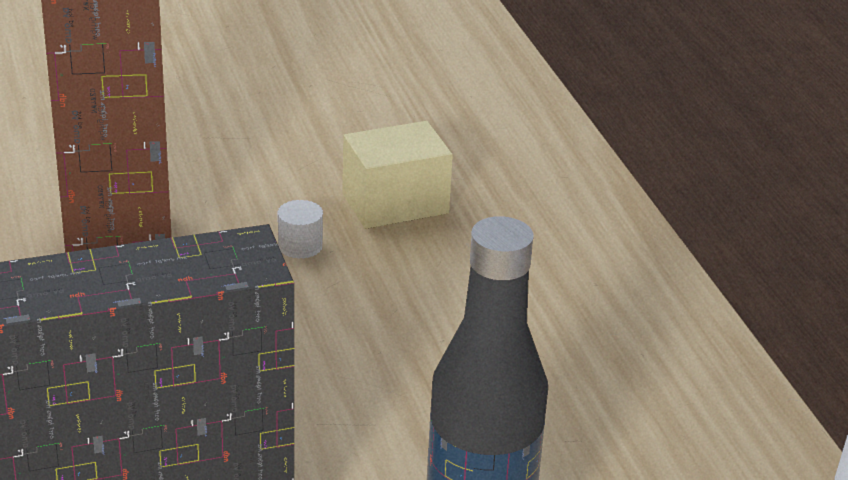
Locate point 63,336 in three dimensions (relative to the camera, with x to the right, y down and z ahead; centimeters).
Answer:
(-17.6, 4.7, 83.2)

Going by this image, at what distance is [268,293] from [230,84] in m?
0.571

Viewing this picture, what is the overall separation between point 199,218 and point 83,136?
149 millimetres

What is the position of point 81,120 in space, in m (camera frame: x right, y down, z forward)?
(-0.222, -0.077, 1.103)

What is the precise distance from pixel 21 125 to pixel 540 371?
2.028ft

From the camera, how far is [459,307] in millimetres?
1161

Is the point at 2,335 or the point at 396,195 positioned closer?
the point at 2,335

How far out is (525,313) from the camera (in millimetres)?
845

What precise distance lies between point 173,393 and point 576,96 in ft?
6.388

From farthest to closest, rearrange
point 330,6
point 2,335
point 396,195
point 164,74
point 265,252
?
point 330,6
point 164,74
point 396,195
point 265,252
point 2,335

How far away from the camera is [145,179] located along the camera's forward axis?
44.69 inches

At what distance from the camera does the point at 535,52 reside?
4.813ft

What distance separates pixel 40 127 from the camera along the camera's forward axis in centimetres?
133.2

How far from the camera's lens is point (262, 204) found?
4.118 feet

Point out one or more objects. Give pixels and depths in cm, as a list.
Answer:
- bottle (491, 369): 84.7 cm
- box (396, 174): 121.7 cm

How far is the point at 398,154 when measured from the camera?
1.220 meters

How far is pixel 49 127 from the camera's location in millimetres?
1332

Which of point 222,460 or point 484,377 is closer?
point 484,377
